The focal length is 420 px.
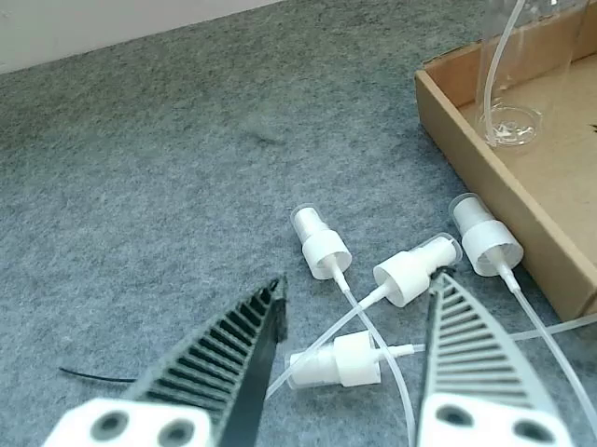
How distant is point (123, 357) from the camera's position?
0.234 metres

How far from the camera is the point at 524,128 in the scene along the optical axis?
248mm

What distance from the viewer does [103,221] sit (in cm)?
29.9

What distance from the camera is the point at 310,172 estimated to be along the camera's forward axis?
0.904ft

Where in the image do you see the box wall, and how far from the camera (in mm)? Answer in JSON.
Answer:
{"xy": [508, 199], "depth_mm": 191}

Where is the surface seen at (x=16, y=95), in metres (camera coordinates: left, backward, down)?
(0.291, -0.435, -0.131)

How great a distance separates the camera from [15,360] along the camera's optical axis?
251 mm

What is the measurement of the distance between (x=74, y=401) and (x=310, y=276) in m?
0.143

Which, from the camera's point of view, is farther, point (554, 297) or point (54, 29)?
point (54, 29)

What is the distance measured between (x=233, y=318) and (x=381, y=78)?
0.835 feet

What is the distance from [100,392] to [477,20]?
356mm

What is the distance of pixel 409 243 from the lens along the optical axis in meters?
0.229

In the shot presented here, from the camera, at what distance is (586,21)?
250 millimetres

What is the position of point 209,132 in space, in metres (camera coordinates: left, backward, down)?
(0.069, -0.325, -0.069)

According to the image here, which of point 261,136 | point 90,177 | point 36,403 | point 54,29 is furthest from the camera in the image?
point 54,29

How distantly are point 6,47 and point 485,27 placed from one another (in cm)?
48.3

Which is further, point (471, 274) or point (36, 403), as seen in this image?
point (36, 403)

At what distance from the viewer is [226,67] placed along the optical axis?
36.8 centimetres
